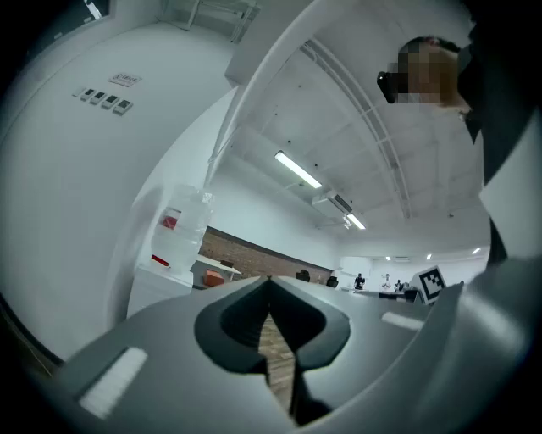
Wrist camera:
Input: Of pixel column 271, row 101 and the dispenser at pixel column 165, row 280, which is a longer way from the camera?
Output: Farther: pixel column 271, row 101
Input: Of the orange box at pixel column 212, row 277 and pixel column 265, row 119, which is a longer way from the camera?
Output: Farther: pixel column 265, row 119
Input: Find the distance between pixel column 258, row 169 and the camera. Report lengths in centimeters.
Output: Around 288.2 centimeters.
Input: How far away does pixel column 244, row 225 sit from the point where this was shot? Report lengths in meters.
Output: Close to 2.903 meters.
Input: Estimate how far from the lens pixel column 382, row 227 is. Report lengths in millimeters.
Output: Somewhere near 3455 millimeters.
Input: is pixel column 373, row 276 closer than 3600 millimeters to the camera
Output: No
